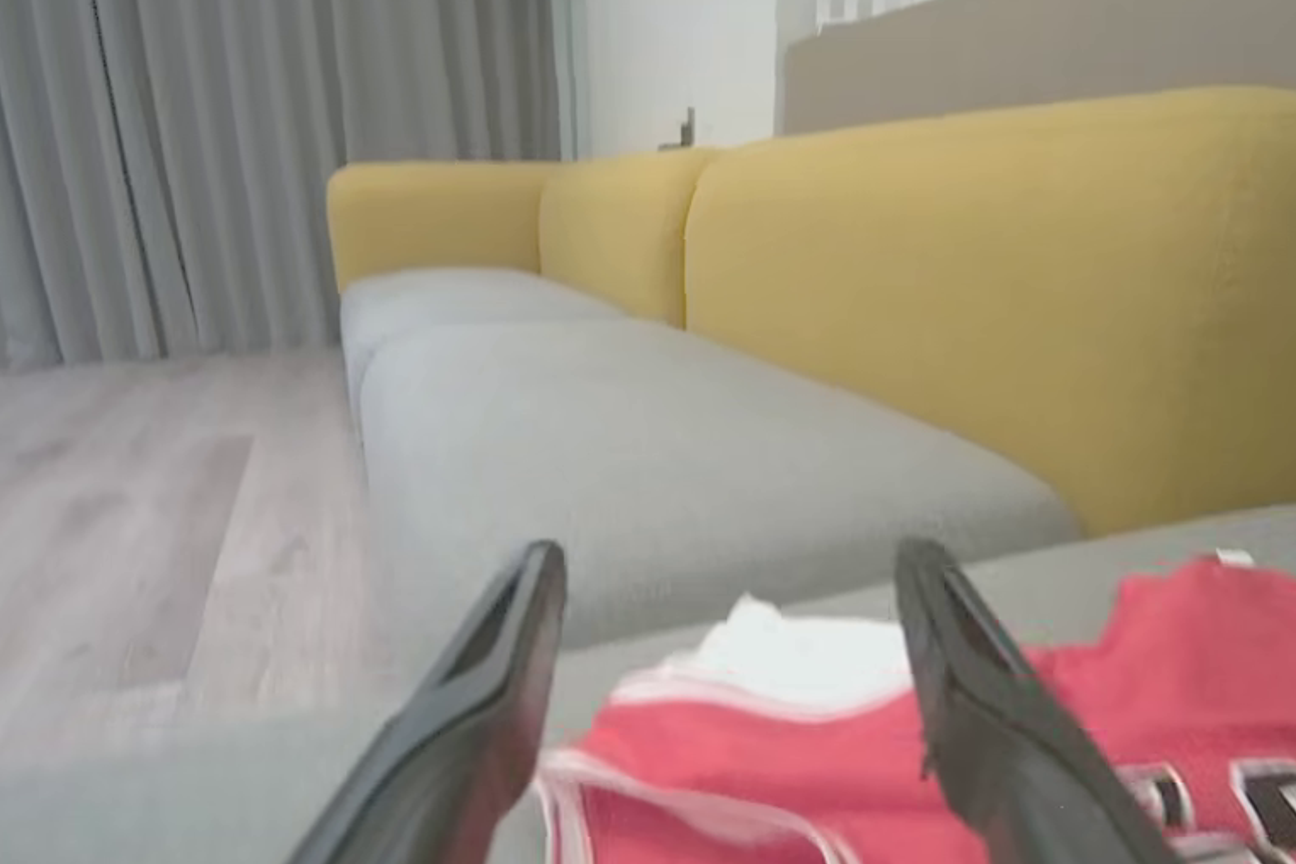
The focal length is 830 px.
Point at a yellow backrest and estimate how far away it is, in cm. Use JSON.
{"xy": [1101, 277], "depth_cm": 74.1}
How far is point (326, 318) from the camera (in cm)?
328.7
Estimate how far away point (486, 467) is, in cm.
73.4
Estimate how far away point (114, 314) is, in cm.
299.0
